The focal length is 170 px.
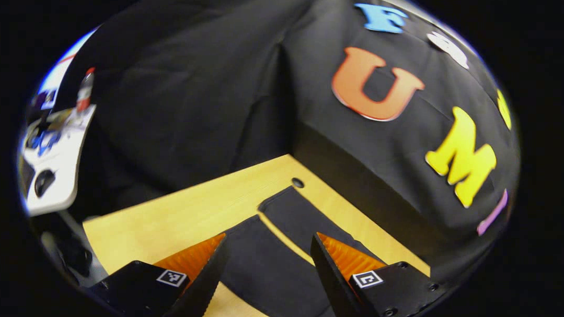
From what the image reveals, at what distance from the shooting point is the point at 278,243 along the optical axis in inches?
13.12

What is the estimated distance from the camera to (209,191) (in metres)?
0.373

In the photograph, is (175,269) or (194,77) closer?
(175,269)

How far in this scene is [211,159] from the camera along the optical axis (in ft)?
2.460

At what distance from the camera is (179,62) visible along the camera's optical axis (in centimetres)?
42.3

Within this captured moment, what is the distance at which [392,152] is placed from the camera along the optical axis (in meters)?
0.486

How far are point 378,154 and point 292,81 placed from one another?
45.9 cm

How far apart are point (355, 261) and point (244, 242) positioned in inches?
11.00

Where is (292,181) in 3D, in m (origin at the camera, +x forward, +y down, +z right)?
(0.584, 0.092, 0.037)

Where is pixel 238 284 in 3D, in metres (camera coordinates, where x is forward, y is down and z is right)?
(0.211, 0.257, -0.077)

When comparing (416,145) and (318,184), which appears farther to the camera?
(318,184)

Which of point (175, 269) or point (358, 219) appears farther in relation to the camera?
point (358, 219)

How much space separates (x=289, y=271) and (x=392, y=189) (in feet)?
1.585

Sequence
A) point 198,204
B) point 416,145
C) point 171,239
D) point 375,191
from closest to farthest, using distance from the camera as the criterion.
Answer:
point 171,239 → point 198,204 → point 416,145 → point 375,191

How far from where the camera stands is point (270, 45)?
0.556m

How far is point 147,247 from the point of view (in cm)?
18.3

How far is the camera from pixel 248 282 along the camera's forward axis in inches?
8.74

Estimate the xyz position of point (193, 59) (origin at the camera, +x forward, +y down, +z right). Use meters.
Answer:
(0.448, -0.424, -0.314)

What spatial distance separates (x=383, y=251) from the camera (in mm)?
438

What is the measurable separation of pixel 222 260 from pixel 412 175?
62.0 centimetres

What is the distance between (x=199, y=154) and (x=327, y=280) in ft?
2.475

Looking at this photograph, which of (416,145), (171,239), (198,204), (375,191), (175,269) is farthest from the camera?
(375,191)

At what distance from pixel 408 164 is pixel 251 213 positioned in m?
0.535
